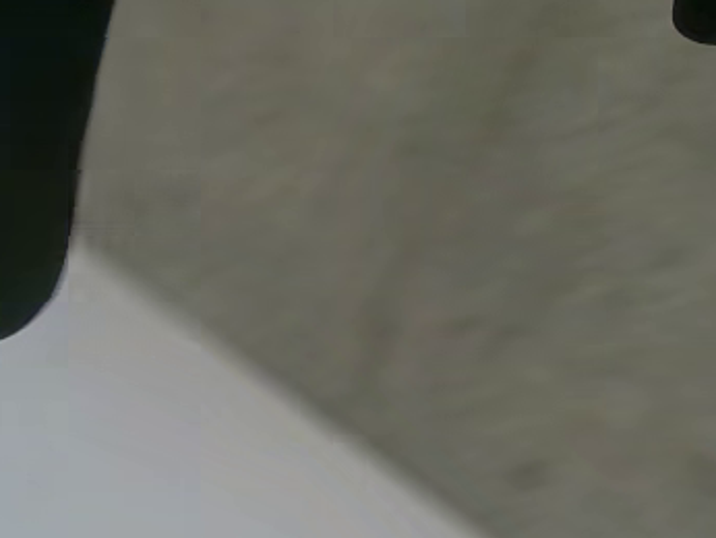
Relative to the camera, the spot at pixel (x=356, y=499) sits at a depth of 67.2 cm.
The distance between the lens and the spot at pixel (x=172, y=23) is 81.1 cm.
The distance from the camera to the spot at pixel (x=553, y=309) is 67.4 cm.
The distance between the camera and the spot at pixel (x=683, y=311) comes out to 63.2 cm.
From where the picture was taken, the spot at pixel (x=176, y=137) is about 81.3 cm away.
From the lens, the spot at pixel (x=646, y=454) is about 64.7 cm away.
The z-distance from the camera to the spot at pixel (x=106, y=303) is 77.0 cm.
